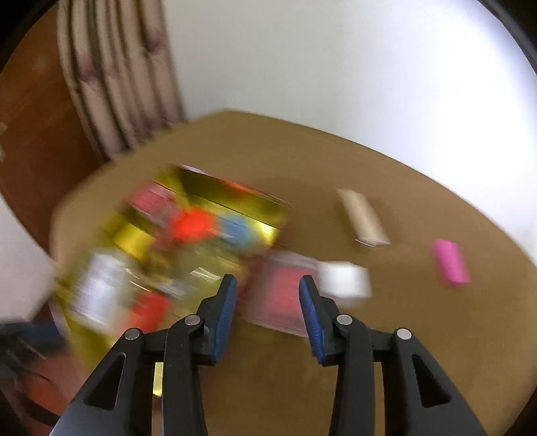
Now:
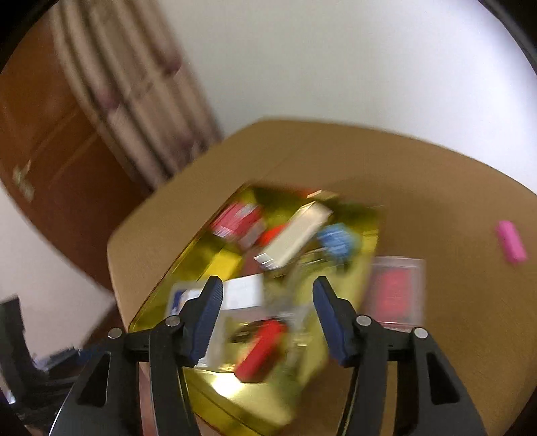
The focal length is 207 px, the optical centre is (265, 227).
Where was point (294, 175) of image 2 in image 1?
[228, 167]
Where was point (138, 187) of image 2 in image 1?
[96, 157]
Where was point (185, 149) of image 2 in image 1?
[148, 128]
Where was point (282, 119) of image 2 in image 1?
[240, 114]
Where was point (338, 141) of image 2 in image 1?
[282, 141]
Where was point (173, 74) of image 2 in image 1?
[152, 54]
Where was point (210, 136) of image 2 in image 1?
[176, 120]
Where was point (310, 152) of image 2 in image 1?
[252, 148]
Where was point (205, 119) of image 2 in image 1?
[173, 103]
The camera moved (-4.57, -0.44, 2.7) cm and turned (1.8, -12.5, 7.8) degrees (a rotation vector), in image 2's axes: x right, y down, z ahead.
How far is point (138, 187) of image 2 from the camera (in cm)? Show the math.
Same point in image 1: (96, 157)
Lens distortion: too large to triangulate
Depth ≈ 74.2 cm
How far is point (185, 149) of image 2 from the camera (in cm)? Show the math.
Same point in image 1: (148, 128)
Lens distortion: too large to triangulate
Depth ≈ 78.6 cm
